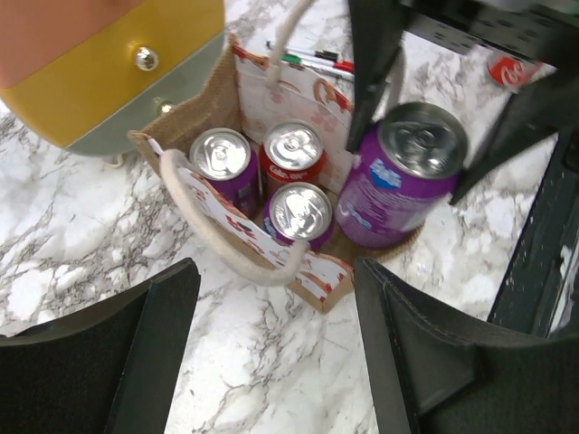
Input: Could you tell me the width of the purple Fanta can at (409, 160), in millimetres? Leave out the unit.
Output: 59
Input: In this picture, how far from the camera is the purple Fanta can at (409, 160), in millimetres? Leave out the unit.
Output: 200
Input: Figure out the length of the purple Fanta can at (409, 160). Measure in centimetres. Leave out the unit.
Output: 11.9
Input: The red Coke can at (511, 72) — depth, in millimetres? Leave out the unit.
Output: 479
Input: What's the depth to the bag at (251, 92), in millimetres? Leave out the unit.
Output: 360
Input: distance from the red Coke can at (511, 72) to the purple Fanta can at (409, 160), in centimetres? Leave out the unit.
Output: 40.1
